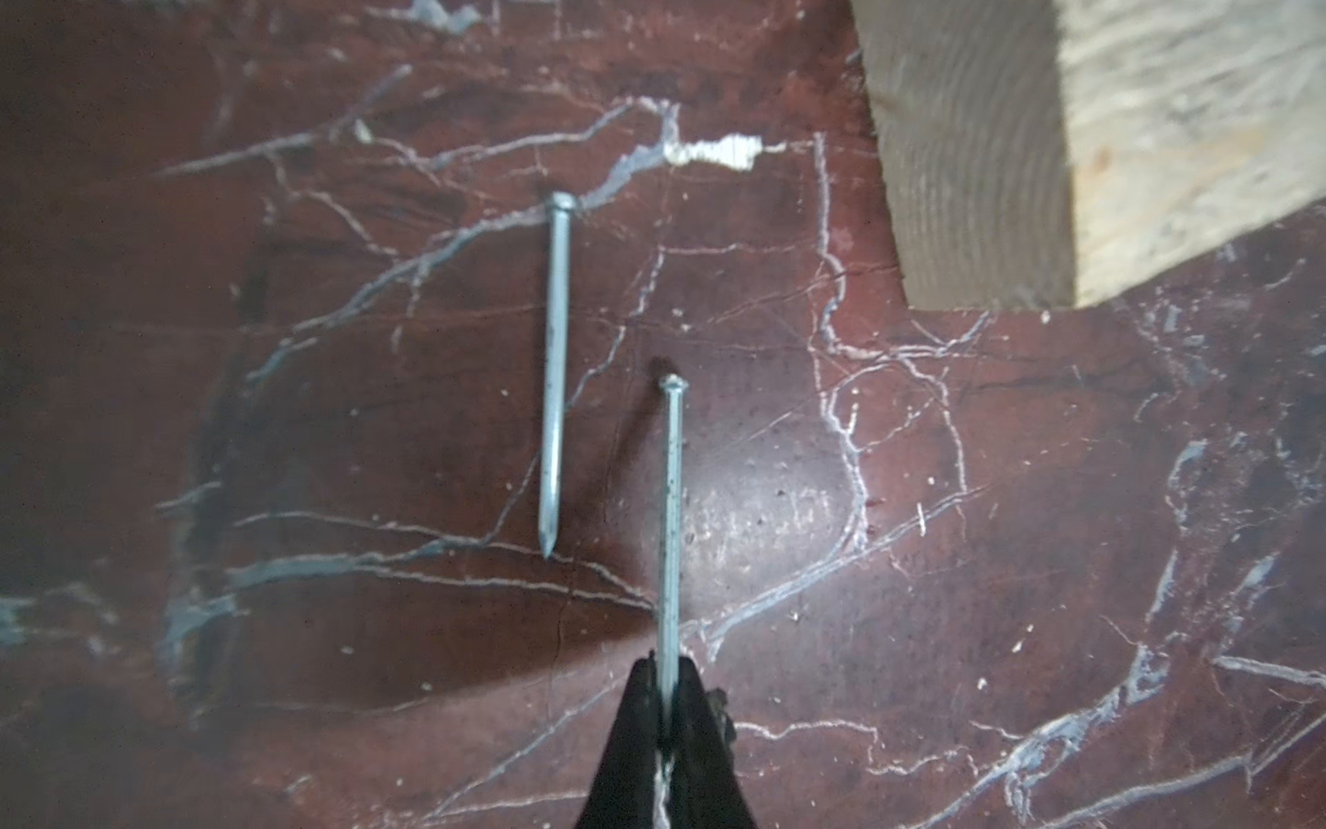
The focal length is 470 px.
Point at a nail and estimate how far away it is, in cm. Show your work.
Location: (559, 202)
Edges: (551, 552), (562, 192)
Span in the image = sqrt((562 - 551)**2 + (552 - 192)**2) = 360 px
Actual span ~ 7.0 cm
Depth = focal length * actual span / span in the image = 470 * 7.0 / 360 = 9.1 cm
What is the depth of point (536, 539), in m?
0.102
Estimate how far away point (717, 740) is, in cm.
7.1
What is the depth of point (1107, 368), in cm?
12.9
